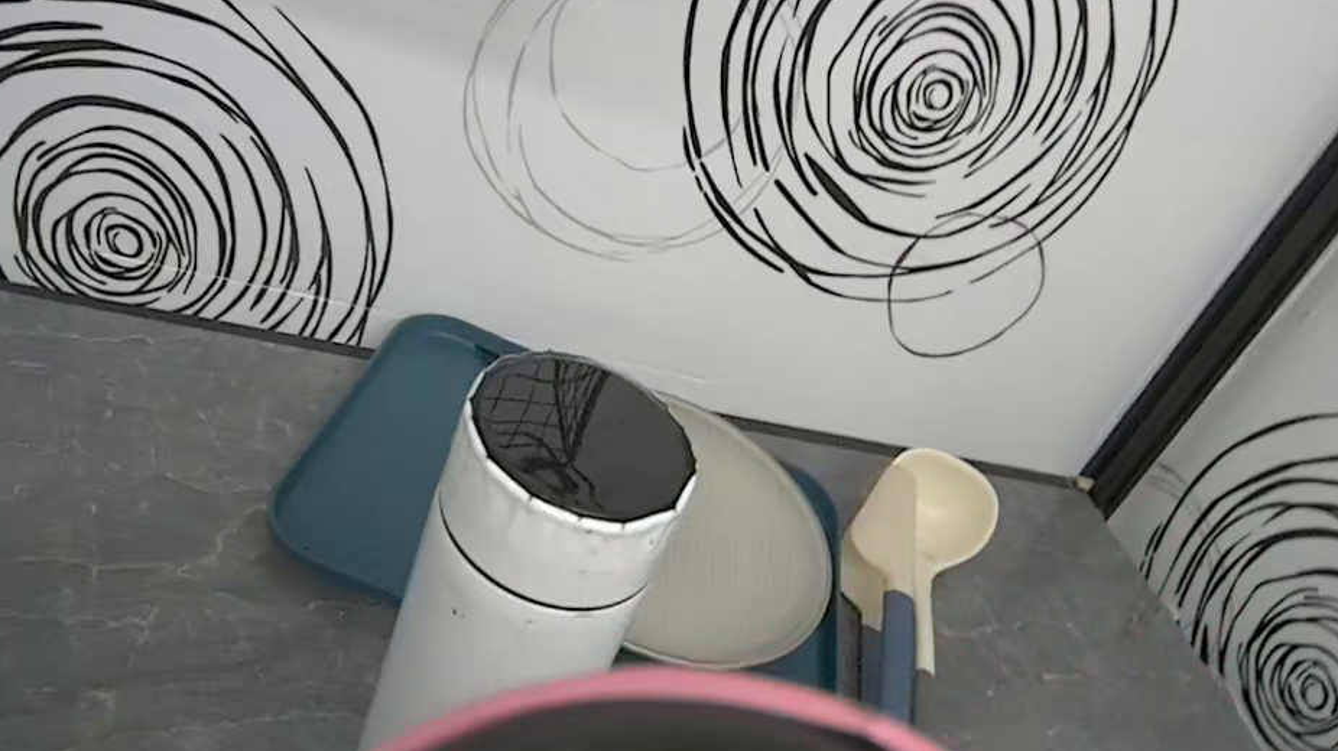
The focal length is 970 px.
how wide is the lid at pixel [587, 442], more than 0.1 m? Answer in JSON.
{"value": false}
